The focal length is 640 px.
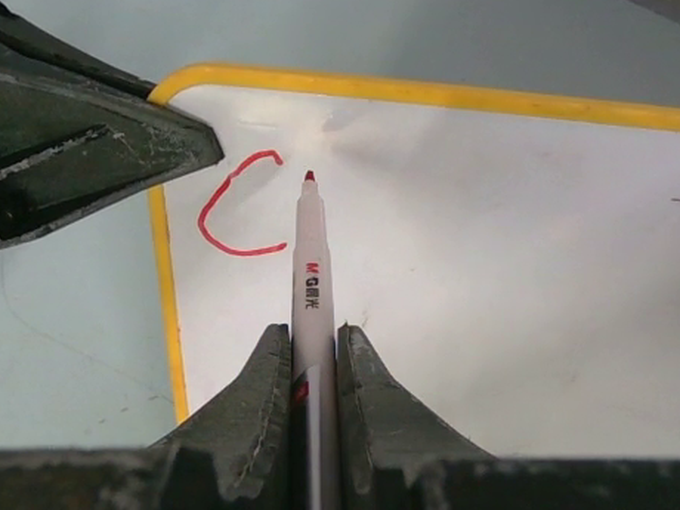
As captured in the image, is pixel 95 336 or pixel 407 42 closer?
pixel 95 336

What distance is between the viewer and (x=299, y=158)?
0.701 ft

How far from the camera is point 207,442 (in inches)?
3.07

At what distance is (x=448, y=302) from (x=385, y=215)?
4.4 centimetres

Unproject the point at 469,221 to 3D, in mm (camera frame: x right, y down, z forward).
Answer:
(44, -12, 221)

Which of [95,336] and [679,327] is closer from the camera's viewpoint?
[679,327]

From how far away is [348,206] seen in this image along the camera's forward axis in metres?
0.222

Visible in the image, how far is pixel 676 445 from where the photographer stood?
0.269 m

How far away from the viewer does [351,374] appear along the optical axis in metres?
0.105

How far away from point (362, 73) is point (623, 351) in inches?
10.91

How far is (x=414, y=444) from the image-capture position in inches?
3.11

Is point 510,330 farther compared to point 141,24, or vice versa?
point 141,24

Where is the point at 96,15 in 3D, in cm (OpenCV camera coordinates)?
(-17.9, -17.6, 46.1)

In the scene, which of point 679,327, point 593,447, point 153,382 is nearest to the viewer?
point 679,327

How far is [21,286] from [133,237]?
80 mm

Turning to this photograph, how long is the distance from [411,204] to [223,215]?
2.64 inches

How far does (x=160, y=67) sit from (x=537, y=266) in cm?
32.7

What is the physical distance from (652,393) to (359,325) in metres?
0.120

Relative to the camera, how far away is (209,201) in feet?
0.743

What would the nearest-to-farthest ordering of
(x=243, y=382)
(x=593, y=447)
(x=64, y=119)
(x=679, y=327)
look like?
(x=243, y=382)
(x=64, y=119)
(x=679, y=327)
(x=593, y=447)

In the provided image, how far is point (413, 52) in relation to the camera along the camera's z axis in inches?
17.68

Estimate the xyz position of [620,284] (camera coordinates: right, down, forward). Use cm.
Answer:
(10.0, 1.1, 22.9)

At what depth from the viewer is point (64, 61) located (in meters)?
0.205
